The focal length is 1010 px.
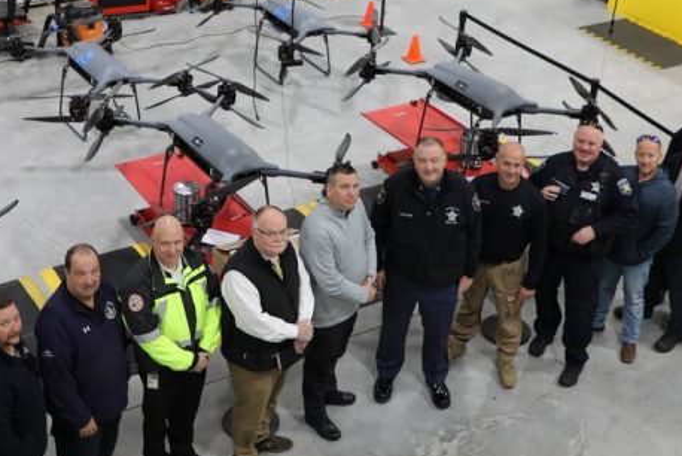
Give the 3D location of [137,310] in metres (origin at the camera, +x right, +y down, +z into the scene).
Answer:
(-0.98, 0.39, 4.87)

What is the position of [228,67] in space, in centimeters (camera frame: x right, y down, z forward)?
(-123, -175, 1088)

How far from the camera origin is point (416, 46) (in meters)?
10.5

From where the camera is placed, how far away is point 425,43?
11.8m

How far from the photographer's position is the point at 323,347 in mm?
5801

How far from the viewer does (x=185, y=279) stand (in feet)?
16.4

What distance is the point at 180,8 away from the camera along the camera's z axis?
12.5 meters

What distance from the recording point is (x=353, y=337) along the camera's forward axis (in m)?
7.05

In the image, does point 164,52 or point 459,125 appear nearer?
point 459,125

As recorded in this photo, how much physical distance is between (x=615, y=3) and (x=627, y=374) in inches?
264

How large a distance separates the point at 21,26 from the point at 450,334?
720 cm

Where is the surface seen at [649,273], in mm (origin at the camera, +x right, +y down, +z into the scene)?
(2103, 301, 7005)

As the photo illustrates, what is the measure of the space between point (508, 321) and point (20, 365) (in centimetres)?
325

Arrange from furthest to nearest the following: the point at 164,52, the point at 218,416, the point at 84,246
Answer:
the point at 164,52 > the point at 218,416 > the point at 84,246

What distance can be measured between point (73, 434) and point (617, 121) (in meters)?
7.08

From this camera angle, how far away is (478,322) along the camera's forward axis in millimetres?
6869

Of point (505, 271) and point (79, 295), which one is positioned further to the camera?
point (505, 271)

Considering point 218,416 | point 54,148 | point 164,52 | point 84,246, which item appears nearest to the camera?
point 84,246

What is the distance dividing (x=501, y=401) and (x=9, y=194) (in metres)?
4.46

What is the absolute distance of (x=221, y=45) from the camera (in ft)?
37.5

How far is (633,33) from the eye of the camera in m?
12.5

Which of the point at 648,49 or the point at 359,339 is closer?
the point at 359,339

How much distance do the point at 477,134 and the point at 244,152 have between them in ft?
7.62
